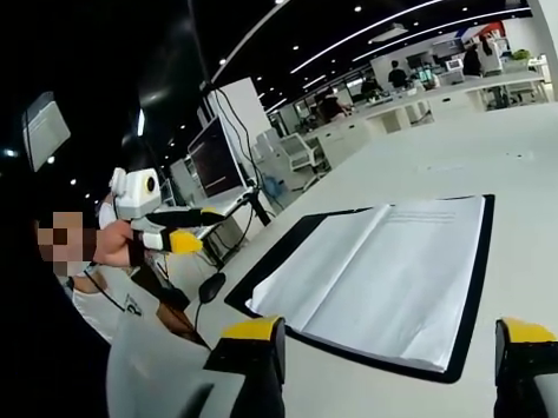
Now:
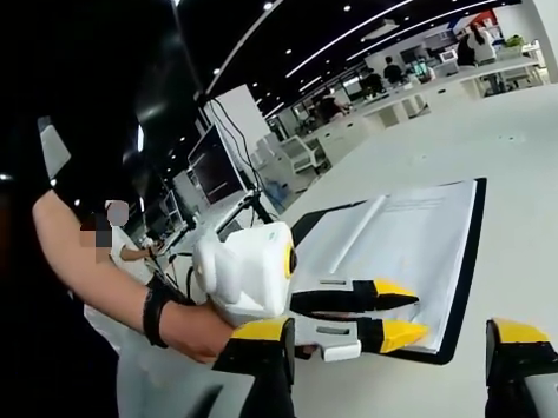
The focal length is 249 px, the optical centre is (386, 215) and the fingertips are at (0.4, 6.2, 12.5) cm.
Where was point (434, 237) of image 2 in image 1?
[441, 252]
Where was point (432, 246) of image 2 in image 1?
[439, 261]
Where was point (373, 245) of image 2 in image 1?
[378, 255]
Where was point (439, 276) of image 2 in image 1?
[446, 292]
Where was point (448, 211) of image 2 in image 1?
[456, 226]
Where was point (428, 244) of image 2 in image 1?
[435, 258]
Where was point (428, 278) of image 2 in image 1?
[435, 293]
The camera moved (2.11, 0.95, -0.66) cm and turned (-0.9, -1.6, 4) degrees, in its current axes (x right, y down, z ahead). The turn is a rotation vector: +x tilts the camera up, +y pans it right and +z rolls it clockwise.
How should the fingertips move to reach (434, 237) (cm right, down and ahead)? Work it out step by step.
Same point in image 1: (441, 252)
Lens distortion: small
With the camera's turn undone = (441, 252) rotated by (0.9, 1.6, -4) degrees = (451, 244)
Disparity in x = 451 − 434 = 17 px
Pixels from centre = 451 − 386 = 65 px
Depth = (focal length × move right − pixels from centre × move ahead) ÷ disparity = (249 × 2.11 − 65 × (-0.66)) ÷ 17 = (525.39 − (-42.9)) ÷ 17 = 568.29 ÷ 17 = 33.4 cm
Right of the camera ≈ 6.6 cm
Down from the camera ≈ 2.9 cm
From the fingertips = (right, down, depth) − fingertips = (6.6, 2.9, 33.4) − (0.4, 6.2, 12.5) = (6.2, -3.3, 20.9) cm
Between the fingers? no
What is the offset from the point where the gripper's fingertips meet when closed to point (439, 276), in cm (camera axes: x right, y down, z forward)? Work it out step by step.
Same point in image 1: (446, 292)
Lens distortion: too large to triangulate
Estimated depth ≈ 26.1 cm
Right of the camera ≈ 5.7 cm
Down from the camera ≈ 6.6 cm
From the fingertips = (right, down, depth) − fingertips = (5.7, 6.6, 26.1) − (0.4, 6.2, 12.5) = (5.3, 0.4, 13.6) cm
Between the fingers? no
